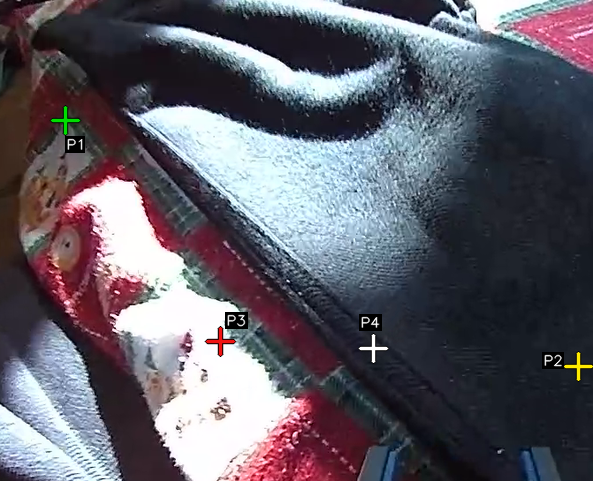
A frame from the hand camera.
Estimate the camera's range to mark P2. In this image, the depth of mark P2 is roughly 5.0 inches.
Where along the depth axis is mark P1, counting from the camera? Mark P1 sits 13.0 inches from the camera.
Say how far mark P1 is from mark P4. Taking depth into account, mark P1 and mark P4 are 10.9 inches apart.
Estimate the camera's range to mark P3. Mark P3 lies at roughly 7.2 inches from the camera.
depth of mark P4 Mark P4 lies at roughly 6.0 inches from the camera.
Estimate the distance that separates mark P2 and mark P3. The segment joining mark P2 and mark P3 has a length of 4.5 inches.
